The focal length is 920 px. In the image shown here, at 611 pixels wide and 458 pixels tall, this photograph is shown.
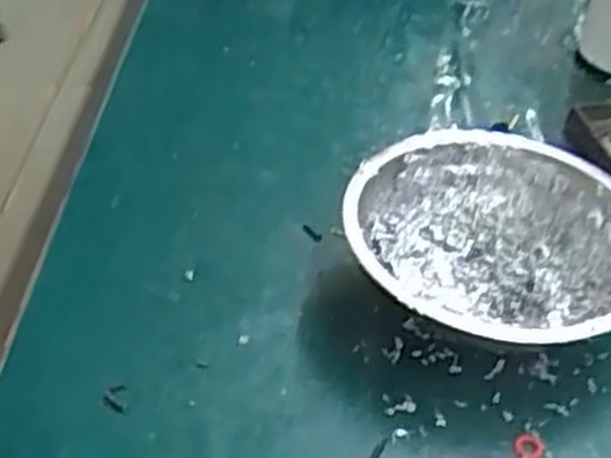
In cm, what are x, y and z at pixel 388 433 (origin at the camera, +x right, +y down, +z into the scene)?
(3.1, 7.7, 34.8)

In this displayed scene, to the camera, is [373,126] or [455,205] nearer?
[455,205]

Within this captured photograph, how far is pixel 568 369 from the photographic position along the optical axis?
0.375 meters

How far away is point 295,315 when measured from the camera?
1.291 ft

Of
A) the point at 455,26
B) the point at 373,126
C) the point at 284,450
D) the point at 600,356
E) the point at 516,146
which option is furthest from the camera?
the point at 455,26

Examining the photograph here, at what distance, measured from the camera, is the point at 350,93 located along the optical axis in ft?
1.712

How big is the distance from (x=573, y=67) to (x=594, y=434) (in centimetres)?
24.2

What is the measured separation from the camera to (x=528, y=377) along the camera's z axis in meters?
0.371

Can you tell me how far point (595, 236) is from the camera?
404mm

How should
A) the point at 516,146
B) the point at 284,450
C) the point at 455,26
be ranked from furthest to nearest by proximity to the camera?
1. the point at 455,26
2. the point at 516,146
3. the point at 284,450

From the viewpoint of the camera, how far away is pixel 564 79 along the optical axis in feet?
1.687

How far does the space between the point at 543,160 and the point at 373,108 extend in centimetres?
12.7

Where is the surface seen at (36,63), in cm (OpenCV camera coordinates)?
(-52.6, -32.4, 180.5)

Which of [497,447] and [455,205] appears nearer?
[497,447]

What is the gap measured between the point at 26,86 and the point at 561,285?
159.0cm

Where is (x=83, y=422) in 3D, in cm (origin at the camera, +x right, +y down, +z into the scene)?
(-8.3, 7.3, 34.5)

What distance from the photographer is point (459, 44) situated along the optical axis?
0.568 meters

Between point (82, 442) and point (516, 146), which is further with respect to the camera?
point (516, 146)

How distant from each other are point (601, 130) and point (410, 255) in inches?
6.27

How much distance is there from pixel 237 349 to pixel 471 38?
285 mm

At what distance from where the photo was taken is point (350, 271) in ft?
1.356

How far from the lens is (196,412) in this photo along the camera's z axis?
0.341 m
